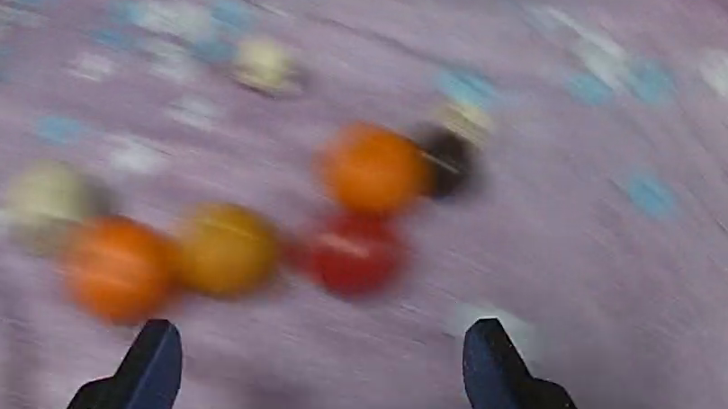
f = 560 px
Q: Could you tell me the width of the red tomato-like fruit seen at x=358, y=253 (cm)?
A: 3 cm
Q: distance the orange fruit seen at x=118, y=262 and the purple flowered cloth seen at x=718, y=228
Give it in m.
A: 0.22 m
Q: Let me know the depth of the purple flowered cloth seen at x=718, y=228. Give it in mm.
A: 174 mm
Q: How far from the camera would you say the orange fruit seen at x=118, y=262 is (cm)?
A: 16 cm
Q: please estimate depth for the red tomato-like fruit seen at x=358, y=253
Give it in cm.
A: 16 cm
